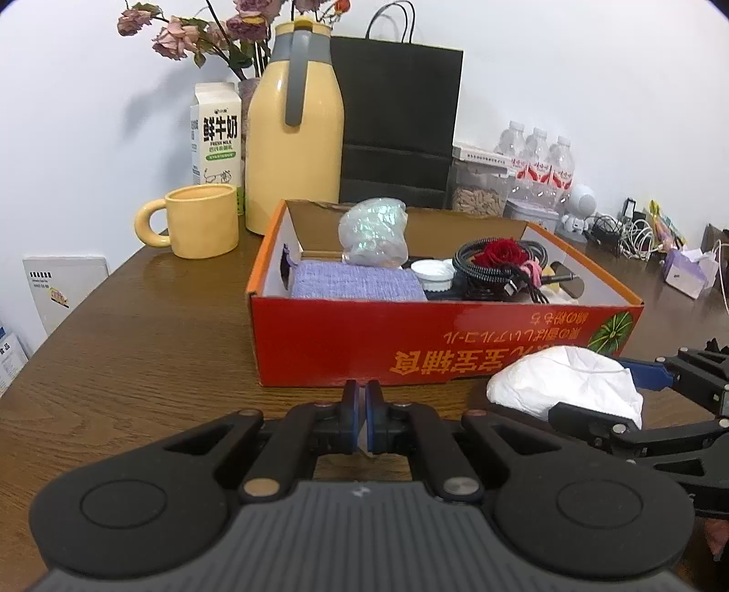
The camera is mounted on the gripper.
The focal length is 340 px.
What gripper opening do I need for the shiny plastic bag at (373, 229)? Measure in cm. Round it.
5 cm.
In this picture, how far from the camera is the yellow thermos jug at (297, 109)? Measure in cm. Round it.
36 cm.
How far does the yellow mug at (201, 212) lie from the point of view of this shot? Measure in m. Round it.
0.36 m.
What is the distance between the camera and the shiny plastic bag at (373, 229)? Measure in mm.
267 mm.
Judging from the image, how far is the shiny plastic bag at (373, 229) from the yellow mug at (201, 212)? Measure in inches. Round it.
9 in.
